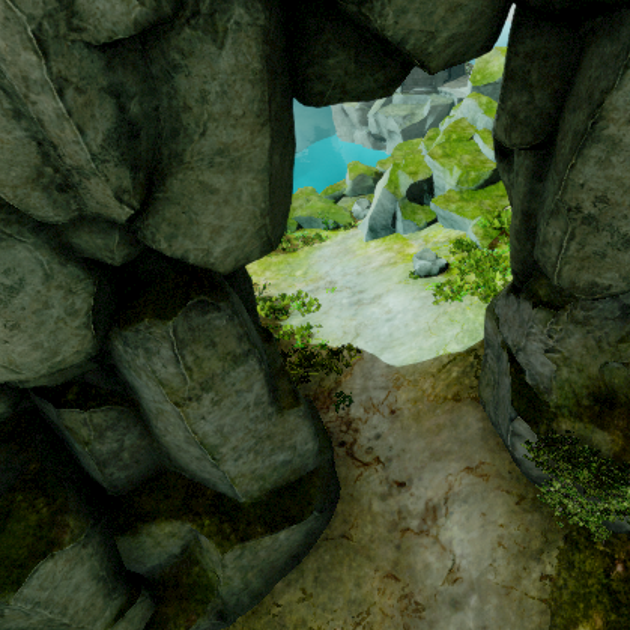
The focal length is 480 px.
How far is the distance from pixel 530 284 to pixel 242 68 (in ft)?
19.0

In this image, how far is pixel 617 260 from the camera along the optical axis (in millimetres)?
6048

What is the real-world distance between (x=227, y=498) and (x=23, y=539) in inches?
143

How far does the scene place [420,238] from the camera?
1992 cm

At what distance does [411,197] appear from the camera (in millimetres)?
20920

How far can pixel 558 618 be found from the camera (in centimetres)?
926

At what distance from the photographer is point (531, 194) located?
718 centimetres

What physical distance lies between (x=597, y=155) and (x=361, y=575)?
9716 millimetres

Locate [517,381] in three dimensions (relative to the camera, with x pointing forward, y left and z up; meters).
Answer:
(8.65, -3.63, -1.14)

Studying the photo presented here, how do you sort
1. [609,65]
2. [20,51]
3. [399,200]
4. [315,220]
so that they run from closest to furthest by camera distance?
[20,51], [609,65], [399,200], [315,220]

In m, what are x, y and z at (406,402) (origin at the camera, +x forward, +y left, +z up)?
(12.71, -2.40, -2.19)

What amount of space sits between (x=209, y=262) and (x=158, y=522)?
19.5 ft

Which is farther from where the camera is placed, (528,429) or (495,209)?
(495,209)

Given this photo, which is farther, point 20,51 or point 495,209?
point 495,209

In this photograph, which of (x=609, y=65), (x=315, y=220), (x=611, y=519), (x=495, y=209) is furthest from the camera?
(x=315, y=220)

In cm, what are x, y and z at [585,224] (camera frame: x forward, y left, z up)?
(592, -343, 116)

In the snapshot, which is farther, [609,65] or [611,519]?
[611,519]

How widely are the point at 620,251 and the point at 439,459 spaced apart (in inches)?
275

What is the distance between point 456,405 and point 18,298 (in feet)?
30.7

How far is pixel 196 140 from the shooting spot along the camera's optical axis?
5.59 meters

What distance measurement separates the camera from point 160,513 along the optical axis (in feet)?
33.5

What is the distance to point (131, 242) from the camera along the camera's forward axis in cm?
660

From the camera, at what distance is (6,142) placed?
4829 mm
